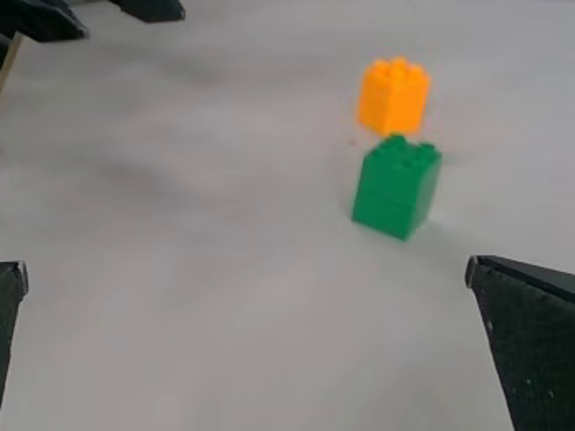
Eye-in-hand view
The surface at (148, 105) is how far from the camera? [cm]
Maybe 43.5 centimetres.
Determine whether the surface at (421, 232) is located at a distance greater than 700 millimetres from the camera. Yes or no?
no
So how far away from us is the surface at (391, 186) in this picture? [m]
I'd estimate 0.327 metres.
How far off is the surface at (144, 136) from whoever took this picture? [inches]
15.7 inches, roughly.
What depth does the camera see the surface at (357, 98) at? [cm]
The surface at (357, 98) sits about 48.6 centimetres away.
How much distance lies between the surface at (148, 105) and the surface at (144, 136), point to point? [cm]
Approximately 4.6 centimetres.
